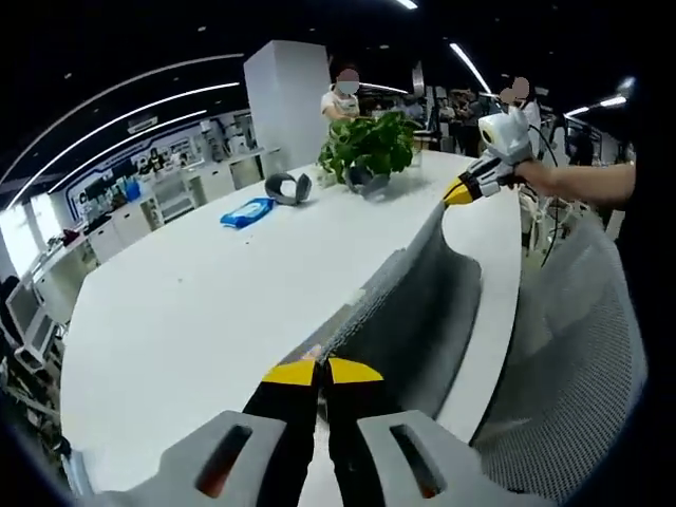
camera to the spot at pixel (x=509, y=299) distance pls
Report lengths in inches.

Depth: 11.3 in.

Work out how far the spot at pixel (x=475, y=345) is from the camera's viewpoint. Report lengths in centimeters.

It's about 23.9 cm away.

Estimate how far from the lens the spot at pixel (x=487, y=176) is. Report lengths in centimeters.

About 25.9 cm.

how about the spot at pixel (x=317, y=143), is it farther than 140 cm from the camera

Yes

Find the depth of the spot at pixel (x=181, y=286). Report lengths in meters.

Roughly 0.423 m from the viewpoint.

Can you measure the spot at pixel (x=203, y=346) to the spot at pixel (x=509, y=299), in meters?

Somewhere around 0.512 m.

